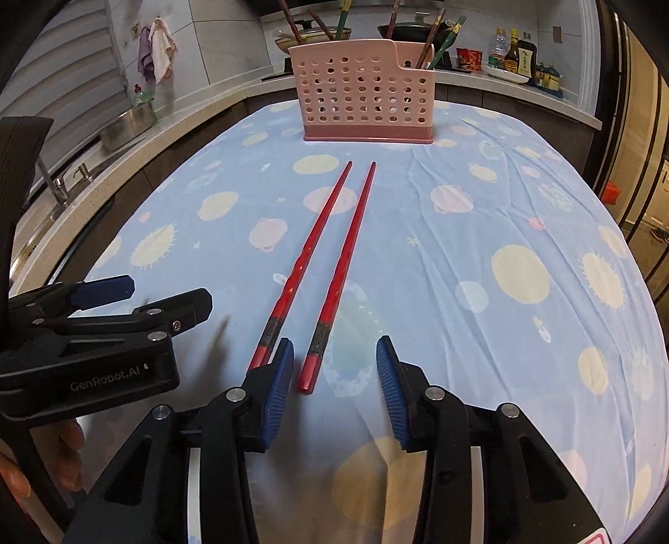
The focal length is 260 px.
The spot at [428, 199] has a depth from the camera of 21.3 cm.
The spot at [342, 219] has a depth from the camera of 20.6 cm.
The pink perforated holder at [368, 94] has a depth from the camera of 26.1 cm.
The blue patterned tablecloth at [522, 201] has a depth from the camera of 20.4 cm.
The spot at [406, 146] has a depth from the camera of 29.2 cm.
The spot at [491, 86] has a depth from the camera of 51.5 cm.
